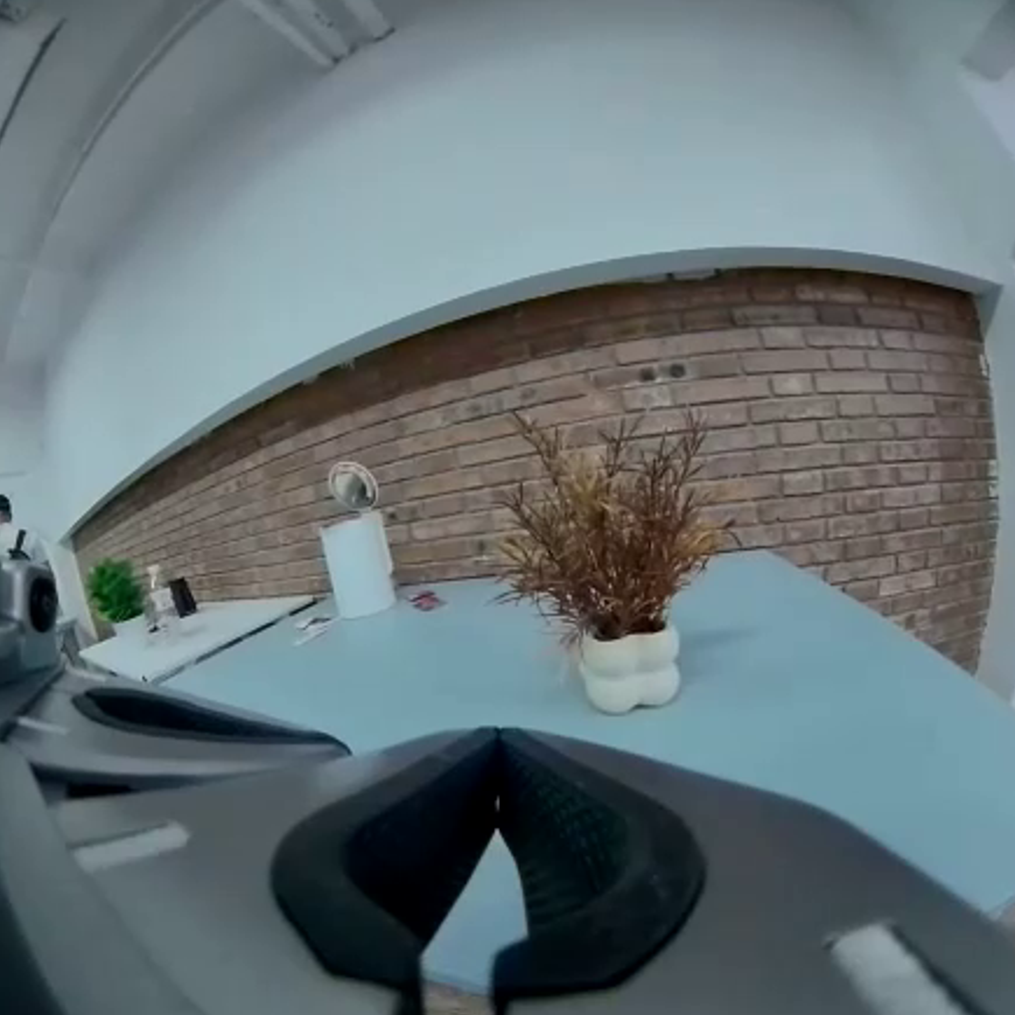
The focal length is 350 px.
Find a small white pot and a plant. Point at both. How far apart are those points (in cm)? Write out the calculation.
Small white pot: pixel (626, 673), depth ≈ 29.3 cm
Plant: pixel (617, 530), depth ≈ 25.3 cm
Gap across the image ≈ 12.4 cm
Depth gap = 29.3 − 25.3 = 4.0 cm
Straight-line distance = √(gap across the image² + depth gap²) = √(12.4² + 4.0²) = 13.0 cm
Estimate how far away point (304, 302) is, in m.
0.743
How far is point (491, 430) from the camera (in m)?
0.829
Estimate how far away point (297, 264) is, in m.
0.722
